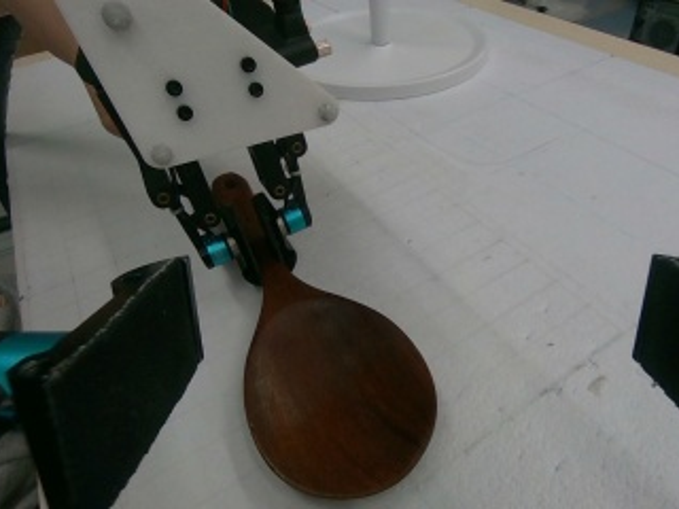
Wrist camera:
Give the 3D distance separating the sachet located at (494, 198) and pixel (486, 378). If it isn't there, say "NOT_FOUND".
NOT_FOUND
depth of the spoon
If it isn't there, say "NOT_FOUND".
18.2 cm
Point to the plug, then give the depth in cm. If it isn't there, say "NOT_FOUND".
NOT_FOUND
